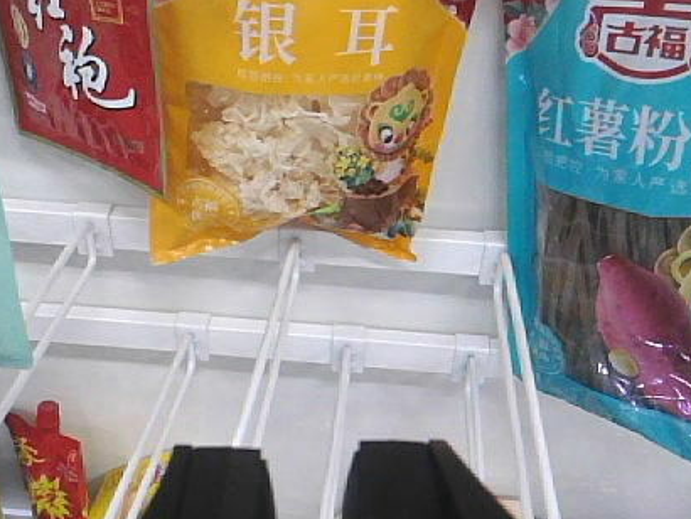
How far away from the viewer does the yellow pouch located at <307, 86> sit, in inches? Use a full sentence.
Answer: The range from the camera to the yellow pouch located at <307, 86> is 18.2 in.
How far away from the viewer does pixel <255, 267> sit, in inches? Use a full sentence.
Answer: The range from the camera to pixel <255, 267> is 24.4 in.
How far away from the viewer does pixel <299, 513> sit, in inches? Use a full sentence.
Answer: The range from the camera to pixel <299, 513> is 31.1 in.
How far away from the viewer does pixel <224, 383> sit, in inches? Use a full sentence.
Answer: The range from the camera to pixel <224, 383> is 27.6 in.
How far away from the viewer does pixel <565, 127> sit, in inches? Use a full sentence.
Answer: The range from the camera to pixel <565, 127> is 18.6 in.
